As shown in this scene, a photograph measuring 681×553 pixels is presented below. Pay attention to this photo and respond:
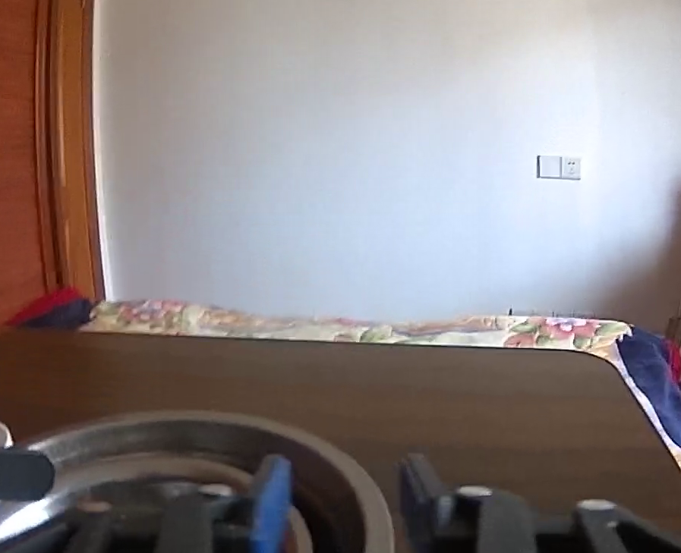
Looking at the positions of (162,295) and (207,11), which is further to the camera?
(162,295)

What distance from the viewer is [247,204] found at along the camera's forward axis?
221.2 cm

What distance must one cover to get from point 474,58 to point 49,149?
1463mm

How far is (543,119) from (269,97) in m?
1.03

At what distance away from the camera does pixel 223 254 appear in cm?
227.6

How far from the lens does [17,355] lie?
19.24 inches

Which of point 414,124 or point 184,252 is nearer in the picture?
point 414,124

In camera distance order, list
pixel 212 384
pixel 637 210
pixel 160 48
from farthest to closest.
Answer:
pixel 160 48, pixel 637 210, pixel 212 384

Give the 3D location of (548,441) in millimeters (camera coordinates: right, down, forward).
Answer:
(126, 97, 311)

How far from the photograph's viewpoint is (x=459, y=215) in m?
2.05

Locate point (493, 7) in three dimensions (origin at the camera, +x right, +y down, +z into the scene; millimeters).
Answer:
(556, -1012, 1866)

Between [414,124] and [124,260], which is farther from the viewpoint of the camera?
[124,260]

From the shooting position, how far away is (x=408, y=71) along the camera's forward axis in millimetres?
1983

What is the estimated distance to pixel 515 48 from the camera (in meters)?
1.88

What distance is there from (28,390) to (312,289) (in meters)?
1.83

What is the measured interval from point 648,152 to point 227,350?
1.92 m

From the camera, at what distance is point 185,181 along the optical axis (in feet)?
7.36

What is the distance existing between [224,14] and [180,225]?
0.90 m

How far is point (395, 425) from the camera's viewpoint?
13.41 inches

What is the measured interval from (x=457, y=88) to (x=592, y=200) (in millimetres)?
647

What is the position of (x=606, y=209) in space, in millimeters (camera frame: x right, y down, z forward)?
(988, -268, 1921)

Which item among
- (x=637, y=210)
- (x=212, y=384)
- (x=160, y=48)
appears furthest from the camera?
(x=160, y=48)

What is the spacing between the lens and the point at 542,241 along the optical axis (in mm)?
2001
